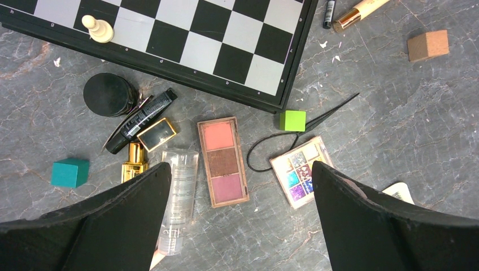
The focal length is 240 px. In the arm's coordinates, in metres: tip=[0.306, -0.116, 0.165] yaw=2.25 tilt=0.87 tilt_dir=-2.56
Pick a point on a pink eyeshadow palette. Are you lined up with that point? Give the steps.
Pink eyeshadow palette: pixel (218, 130)
Going straight down, the gripper lands at: (227, 149)
Error right in the image ≈ -0.010 m
Error up in the image ≈ 0.023 m
Image right, in the arm's axes = (cos(yaw), sin(yaw)) = (cos(2.25), sin(2.25)) = (-0.628, 0.778)
Image up, in the arm's axes = (-sin(yaw), cos(yaw)) = (-0.778, -0.628)
Move = error right * image right + error up * image up = -0.010 * (-0.628, 0.778) + 0.023 * (-0.778, -0.628) = (-0.012, -0.022) m
Goal = tip + move = (0.306, -0.116) + (-0.012, -0.022) = (0.294, -0.138) m
Distance to move = sqrt((-0.012)^2 + (-0.022)^2) = 0.025 m
Lined up (within 0.02 m)? 0.025 >= 0.02, so no
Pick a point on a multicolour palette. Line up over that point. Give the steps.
Multicolour palette: pixel (291, 165)
Going straight down, the gripper lands at: (227, 149)
Error right in the image ≈ 0.082 m
Error up in the image ≈ -0.021 m
Image right, in the arm's axes = (cos(yaw), sin(yaw)) = (cos(2.25), sin(2.25)) = (-0.628, 0.778)
Image up, in the arm's axes = (-sin(yaw), cos(yaw)) = (-0.778, -0.628)
Move = error right * image right + error up * image up = 0.082 * (-0.628, 0.778) + (-0.021) * (-0.778, -0.628) = (-0.035, 0.077) m
Goal = tip + move = (0.306, -0.116) + (-0.035, 0.077) = (0.271, -0.039) m
Distance to move = sqrt((-0.035)^2 + 0.077^2) = 0.085 m
Lined up to begin with (within 0.02 m)? 0.085 >= 0.02, so no
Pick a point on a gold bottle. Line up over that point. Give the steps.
Gold bottle: pixel (135, 166)
Going straight down, the gripper lands at: (227, 149)
Error right in the image ≈ -0.103 m
Error up in the image ≈ -0.016 m
Image right, in the arm's axes = (cos(yaw), sin(yaw)) = (cos(2.25), sin(2.25)) = (-0.628, 0.778)
Image up, in the arm's axes = (-sin(yaw), cos(yaw)) = (-0.778, -0.628)
Move = error right * image right + error up * image up = -0.103 * (-0.628, 0.778) + (-0.016) * (-0.778, -0.628) = (0.077, -0.070) m
Goal = tip + move = (0.306, -0.116) + (0.077, -0.070) = (0.383, -0.186) m
Distance to move = sqrt(0.077^2 + (-0.070)^2) = 0.104 m
Lined up to begin with (within 0.02 m)? 0.104 >= 0.02, so no
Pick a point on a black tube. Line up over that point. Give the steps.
Black tube: pixel (143, 118)
Going straight down, the gripper lands at: (227, 149)
Error right in the image ≈ -0.092 m
Error up in the image ≈ 0.037 m
Image right, in the arm's axes = (cos(yaw), sin(yaw)) = (cos(2.25), sin(2.25)) = (-0.628, 0.778)
Image up, in the arm's axes = (-sin(yaw), cos(yaw)) = (-0.778, -0.628)
Move = error right * image right + error up * image up = -0.092 * (-0.628, 0.778) + 0.037 * (-0.778, -0.628) = (0.029, -0.095) m
Goal = tip + move = (0.306, -0.116) + (0.029, -0.095) = (0.335, -0.211) m
Distance to move = sqrt(0.029^2 + (-0.095)^2) = 0.099 m
Lined up to begin with (within 0.02 m)? 0.099 >= 0.02, so no
